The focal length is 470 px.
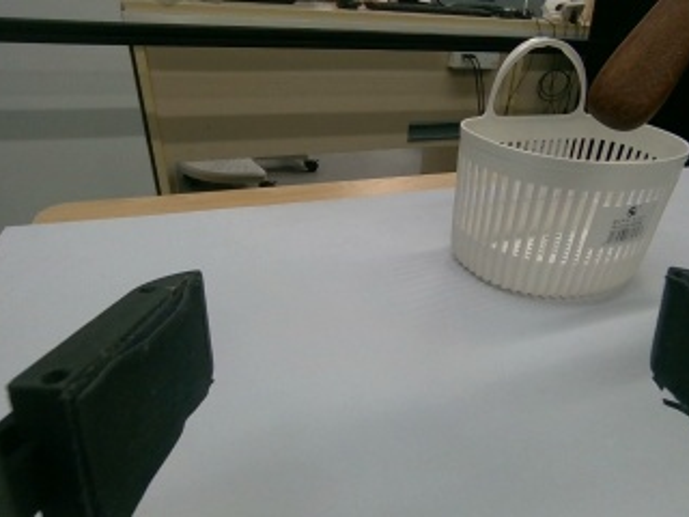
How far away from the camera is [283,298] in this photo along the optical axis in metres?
0.309

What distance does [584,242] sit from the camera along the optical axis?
11.09 inches

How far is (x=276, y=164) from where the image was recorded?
213.4 cm

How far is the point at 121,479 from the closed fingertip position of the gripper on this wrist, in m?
0.071

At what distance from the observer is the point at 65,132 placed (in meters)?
1.243

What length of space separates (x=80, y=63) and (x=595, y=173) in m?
1.289

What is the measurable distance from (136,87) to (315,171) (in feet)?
3.224

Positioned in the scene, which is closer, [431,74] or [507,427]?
[507,427]

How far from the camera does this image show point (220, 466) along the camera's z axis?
201 mm

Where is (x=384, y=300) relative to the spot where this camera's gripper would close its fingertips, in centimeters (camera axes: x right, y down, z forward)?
(0.8, 2.0, 19.6)

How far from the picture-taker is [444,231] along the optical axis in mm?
399

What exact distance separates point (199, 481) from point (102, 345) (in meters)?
0.153

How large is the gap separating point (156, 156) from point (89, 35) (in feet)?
1.512

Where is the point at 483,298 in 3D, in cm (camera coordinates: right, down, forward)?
(9.5, 2.7, 31.1)

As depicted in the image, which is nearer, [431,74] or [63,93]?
[63,93]

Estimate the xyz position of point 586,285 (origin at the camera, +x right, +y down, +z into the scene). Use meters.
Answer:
(0.163, 0.018, 0.302)

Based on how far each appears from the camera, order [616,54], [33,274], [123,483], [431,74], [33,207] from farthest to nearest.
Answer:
[431,74], [33,207], [33,274], [616,54], [123,483]

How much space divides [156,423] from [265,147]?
4.775 ft

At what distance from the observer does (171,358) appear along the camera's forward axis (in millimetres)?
78

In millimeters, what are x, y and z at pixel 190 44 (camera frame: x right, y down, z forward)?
(-312, -437, 978)

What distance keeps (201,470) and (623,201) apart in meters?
0.268

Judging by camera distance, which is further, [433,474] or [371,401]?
[371,401]

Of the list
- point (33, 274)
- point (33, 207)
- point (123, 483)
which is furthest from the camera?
point (33, 207)

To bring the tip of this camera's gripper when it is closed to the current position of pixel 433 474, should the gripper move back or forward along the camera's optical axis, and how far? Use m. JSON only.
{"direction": "forward", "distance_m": 0.084}

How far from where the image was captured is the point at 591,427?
0.217 m

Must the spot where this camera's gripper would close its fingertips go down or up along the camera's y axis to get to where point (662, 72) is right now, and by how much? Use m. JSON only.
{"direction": "up", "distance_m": 0.090}

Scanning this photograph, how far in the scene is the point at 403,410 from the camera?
22.7cm
